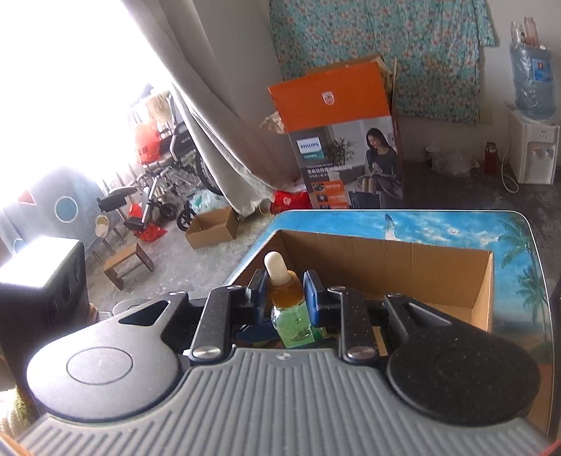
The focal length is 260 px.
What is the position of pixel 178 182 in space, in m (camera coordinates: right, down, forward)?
(-0.792, -0.248, 1.865)

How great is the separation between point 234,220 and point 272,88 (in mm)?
878

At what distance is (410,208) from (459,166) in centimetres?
48.0

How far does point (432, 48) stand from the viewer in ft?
3.504

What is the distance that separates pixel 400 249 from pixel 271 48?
5.493 feet

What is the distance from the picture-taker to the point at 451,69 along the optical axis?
1084mm

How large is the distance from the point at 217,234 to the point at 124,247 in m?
1.068

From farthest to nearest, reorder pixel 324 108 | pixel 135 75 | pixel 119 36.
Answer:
pixel 135 75 → pixel 119 36 → pixel 324 108

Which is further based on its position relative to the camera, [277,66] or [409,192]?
[277,66]

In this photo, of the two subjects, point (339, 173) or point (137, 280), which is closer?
point (339, 173)

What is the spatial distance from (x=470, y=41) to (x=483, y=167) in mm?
762

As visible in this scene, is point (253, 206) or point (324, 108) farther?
point (253, 206)

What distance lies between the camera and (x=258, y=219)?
5.318 feet

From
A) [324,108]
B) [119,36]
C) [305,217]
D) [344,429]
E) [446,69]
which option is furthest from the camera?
[119,36]

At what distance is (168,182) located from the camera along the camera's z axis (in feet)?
5.574

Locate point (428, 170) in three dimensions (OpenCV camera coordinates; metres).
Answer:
(0.891, -0.276, 1.429)

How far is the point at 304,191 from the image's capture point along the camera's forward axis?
1.426m

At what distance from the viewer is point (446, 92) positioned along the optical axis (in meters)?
1.183

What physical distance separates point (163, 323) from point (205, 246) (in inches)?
62.72

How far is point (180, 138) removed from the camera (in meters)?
1.679

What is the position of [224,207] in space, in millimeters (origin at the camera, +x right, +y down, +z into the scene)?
(-388, -53, 1700)

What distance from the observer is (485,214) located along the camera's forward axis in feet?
1.366

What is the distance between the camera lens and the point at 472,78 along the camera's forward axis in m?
1.039
